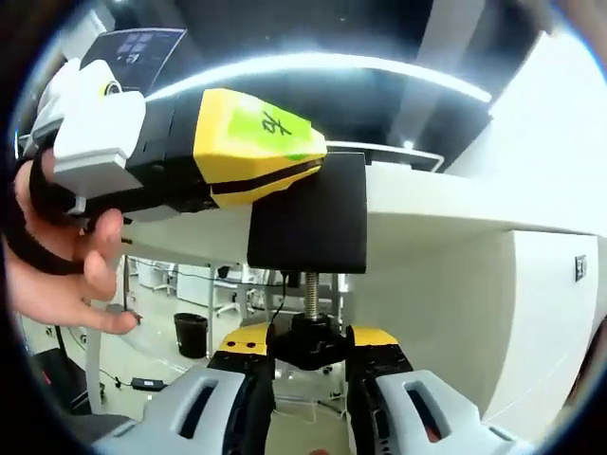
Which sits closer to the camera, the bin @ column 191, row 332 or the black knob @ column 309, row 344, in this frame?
The black knob.

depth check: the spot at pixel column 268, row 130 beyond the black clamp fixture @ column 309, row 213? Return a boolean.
False

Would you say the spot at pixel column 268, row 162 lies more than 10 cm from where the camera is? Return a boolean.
False

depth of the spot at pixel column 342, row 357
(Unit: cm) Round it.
9 cm.

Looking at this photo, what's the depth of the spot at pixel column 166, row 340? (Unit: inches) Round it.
42 in.

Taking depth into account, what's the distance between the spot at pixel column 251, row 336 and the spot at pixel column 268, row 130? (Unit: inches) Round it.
3 in.

